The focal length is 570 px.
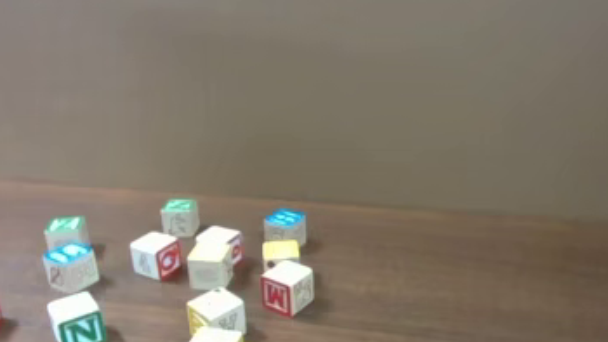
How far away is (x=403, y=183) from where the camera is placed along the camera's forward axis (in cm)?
63.2

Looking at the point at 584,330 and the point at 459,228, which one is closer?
the point at 584,330

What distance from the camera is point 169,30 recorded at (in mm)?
636

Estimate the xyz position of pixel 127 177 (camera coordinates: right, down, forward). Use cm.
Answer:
(-21.4, 1.0, 71.5)

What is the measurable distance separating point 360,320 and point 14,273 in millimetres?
318

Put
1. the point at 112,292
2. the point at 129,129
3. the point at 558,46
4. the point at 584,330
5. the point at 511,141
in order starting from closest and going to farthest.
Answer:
the point at 584,330, the point at 112,292, the point at 558,46, the point at 511,141, the point at 129,129

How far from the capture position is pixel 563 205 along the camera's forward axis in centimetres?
59.6

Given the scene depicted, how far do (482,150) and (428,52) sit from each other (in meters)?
0.119

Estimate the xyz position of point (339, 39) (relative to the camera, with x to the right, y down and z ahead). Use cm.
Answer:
(3.9, -13.5, 59.4)

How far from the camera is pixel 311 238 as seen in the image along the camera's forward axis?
0.567 meters

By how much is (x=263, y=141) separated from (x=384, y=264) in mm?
220

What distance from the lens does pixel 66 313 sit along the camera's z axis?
0.406 meters

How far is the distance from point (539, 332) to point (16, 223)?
0.538 m

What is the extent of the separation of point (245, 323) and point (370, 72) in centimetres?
30.6

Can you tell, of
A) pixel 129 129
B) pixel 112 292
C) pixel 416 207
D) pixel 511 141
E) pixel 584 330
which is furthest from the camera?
pixel 129 129

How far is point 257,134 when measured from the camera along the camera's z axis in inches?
25.75

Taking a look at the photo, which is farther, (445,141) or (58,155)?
(58,155)

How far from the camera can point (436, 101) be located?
0.592m

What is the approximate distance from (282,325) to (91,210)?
0.322m

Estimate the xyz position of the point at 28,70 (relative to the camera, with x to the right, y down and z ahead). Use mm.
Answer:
(-318, -115, 693)

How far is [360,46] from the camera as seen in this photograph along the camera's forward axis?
1.942ft

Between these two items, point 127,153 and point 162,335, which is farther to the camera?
point 127,153

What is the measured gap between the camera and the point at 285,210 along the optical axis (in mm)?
554
